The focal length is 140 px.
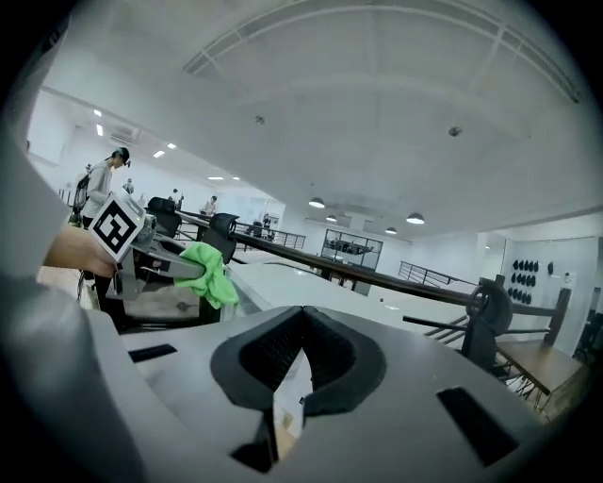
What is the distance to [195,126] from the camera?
193.9 centimetres

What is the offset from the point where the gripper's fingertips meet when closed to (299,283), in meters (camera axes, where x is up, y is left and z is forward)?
(-0.084, 0.004, 0.306)

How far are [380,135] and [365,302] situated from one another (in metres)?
3.313

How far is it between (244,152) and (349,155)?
8.446ft

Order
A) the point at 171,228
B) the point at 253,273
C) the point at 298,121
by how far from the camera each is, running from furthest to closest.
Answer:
1. the point at 298,121
2. the point at 171,228
3. the point at 253,273

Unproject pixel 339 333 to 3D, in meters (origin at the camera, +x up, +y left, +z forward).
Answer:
(-0.052, -0.020, 0.068)

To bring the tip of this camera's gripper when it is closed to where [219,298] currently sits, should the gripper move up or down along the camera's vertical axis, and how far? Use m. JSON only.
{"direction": "down", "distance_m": 0.067}

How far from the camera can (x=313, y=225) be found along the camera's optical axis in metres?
7.323

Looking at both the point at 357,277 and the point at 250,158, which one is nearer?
the point at 357,277

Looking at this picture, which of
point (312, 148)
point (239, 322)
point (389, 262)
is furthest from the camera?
point (389, 262)

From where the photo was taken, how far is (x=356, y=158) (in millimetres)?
3155

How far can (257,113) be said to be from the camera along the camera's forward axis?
7.101 ft

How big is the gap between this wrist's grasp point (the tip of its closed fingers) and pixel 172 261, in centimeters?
20.6

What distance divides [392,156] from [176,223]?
13.918 feet

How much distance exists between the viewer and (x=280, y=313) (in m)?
0.089

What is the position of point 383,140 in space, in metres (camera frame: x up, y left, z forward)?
(2.041, -1.699, 2.407)

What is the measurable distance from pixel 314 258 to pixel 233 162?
375.5cm

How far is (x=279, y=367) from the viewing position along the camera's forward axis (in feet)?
0.247

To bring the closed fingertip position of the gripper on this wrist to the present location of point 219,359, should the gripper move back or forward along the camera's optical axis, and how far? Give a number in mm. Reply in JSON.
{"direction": "back", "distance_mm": 62}

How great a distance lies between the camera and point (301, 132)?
265.8 centimetres

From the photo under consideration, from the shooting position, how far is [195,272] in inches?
8.18

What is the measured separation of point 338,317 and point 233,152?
3.976 meters

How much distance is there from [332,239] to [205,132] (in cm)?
651.6

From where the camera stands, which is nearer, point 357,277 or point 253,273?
point 253,273

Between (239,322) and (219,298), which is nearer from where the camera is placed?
(239,322)

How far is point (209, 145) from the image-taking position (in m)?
2.533

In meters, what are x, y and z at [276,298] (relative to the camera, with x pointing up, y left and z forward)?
(-0.127, 0.055, 0.281)
